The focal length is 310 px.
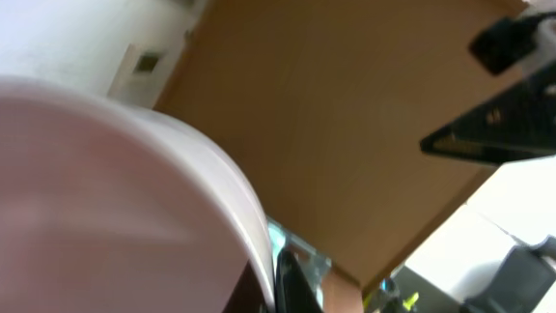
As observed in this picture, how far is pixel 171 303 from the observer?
0.129 meters

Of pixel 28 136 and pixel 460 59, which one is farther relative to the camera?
pixel 460 59

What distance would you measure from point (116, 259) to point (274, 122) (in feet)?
2.324

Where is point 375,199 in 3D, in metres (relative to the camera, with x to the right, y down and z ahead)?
(0.250, 0.111, 0.811)

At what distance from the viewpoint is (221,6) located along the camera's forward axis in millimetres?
800

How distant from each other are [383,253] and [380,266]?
39 mm

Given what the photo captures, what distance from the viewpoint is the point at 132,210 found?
123 millimetres

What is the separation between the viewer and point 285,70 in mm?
790

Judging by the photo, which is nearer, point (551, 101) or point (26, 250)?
point (26, 250)

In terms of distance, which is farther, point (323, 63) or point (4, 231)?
point (323, 63)

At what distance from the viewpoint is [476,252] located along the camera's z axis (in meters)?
2.053

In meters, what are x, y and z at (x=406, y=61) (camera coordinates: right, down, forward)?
(0.296, -0.218, 0.717)

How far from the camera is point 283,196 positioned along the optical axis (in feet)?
2.826

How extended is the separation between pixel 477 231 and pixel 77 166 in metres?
2.392

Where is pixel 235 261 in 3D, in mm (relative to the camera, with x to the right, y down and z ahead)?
(-16, 40, 119)

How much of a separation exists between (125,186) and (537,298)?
8.952 feet

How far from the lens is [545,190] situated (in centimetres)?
185.8

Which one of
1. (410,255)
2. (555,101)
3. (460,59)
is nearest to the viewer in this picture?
(555,101)

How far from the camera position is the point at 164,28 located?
0.723 meters

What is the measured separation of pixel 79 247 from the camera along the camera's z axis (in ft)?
0.420

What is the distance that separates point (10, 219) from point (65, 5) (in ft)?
1.631

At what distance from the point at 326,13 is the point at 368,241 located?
59.3 centimetres

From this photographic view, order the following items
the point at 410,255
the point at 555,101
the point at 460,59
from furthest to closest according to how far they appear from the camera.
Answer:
1. the point at 410,255
2. the point at 460,59
3. the point at 555,101
